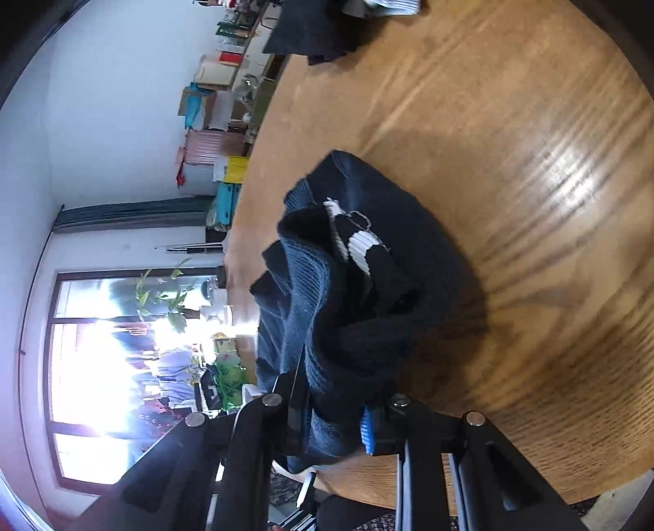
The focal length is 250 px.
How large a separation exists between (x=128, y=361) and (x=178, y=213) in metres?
1.727

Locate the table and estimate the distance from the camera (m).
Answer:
(531, 204), 0.090 m

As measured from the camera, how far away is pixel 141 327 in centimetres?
206.0

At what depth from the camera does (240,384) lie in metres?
0.606

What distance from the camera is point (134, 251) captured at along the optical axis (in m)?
2.100

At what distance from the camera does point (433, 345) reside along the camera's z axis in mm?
149

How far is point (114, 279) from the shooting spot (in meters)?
1.907

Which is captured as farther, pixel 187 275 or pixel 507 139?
pixel 187 275

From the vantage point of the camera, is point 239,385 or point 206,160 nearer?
point 239,385

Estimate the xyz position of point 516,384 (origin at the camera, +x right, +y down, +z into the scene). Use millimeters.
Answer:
(99, 52, 98)

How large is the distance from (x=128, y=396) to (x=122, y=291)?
1095 millimetres

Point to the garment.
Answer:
(351, 286)

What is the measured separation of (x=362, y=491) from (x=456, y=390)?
18.8cm

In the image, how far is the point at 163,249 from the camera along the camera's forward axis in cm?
227.2

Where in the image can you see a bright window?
(106,367)

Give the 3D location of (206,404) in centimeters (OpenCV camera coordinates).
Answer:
(-34.6, 33.8, 59.8)

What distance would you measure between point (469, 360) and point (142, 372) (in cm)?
291.0

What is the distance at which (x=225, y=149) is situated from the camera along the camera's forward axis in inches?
80.81

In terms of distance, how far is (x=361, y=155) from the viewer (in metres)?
0.202

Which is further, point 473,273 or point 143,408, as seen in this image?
point 143,408
